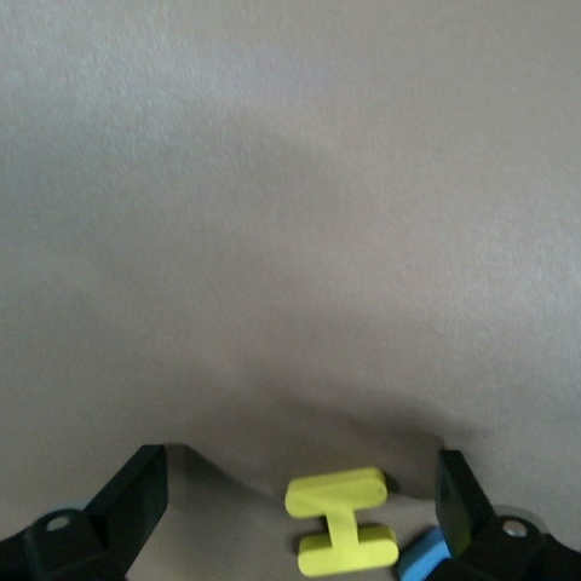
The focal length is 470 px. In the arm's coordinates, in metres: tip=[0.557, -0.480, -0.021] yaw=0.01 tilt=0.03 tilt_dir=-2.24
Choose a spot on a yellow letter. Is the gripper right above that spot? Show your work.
Yellow letter: at (340, 522)
Going straight down, the gripper lands at: (302, 473)
Gap right in the picture ≈ 0.014 m
Gap up in the picture ≈ -0.006 m
Picture right, in the arm's axes = (cos(yaw), sin(yaw)) = (cos(0.01), sin(0.01)) = (1.000, 0.010)
Picture up, in the arm's axes = (-sin(yaw), cos(yaw)) = (-0.010, 1.000)
Move = gap right * picture right + gap up * picture up = 0.014 * (1.000, 0.010) + (-0.006) * (-0.010, 1.000) = (0.014, -0.006) m
Target = tip + move = (0.557, -0.480) + (0.014, -0.006) = (0.571, -0.486) m
Distance to move = sqrt(0.014^2 + (-0.006)^2) = 0.015 m
Lined up (within 0.02 m)? 0.015 < 0.02, so yes
